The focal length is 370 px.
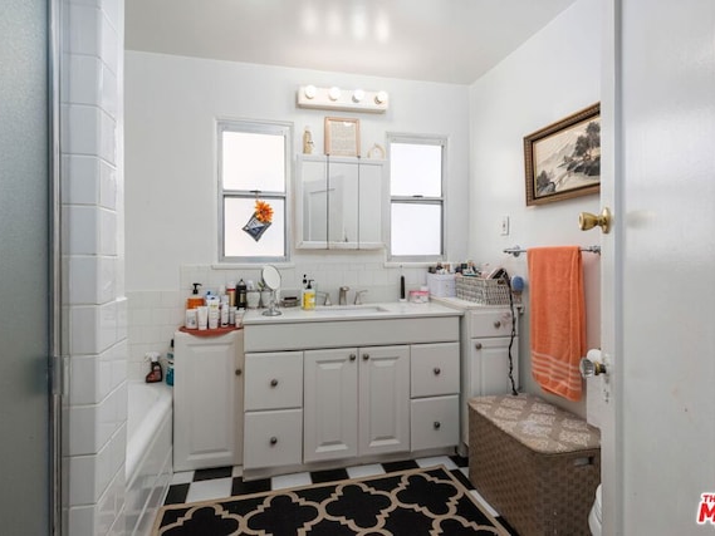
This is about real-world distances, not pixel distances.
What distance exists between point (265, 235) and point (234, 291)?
1.50 feet

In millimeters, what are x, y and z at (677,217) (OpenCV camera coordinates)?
(528, -83, 618)

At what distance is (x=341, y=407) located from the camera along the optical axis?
2121mm

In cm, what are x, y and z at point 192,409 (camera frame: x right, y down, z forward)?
(-92, 80, 209)

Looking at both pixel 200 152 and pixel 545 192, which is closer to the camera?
pixel 545 192

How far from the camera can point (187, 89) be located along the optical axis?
2426 millimetres

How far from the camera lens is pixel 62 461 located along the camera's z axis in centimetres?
82

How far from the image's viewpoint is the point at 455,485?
1975 mm

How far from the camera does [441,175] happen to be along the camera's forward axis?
290 centimetres

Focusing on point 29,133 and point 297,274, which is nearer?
point 29,133

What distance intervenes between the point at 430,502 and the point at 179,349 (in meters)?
1.54

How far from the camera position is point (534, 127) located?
2.18m

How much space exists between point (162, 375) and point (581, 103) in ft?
9.24

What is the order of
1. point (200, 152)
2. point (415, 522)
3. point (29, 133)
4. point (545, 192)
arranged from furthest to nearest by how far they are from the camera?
1. point (200, 152)
2. point (545, 192)
3. point (415, 522)
4. point (29, 133)

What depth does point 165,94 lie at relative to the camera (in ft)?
7.86

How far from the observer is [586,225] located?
2.84ft

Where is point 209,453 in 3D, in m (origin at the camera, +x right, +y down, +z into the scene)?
(-0.84, 1.05, 2.11)

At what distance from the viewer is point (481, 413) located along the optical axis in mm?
1906

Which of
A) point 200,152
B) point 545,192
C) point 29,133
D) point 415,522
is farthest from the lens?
point 200,152

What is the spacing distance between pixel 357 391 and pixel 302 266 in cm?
94

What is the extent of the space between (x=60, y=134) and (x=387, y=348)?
177cm

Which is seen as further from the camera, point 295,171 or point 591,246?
point 295,171

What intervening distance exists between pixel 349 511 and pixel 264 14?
2.57m
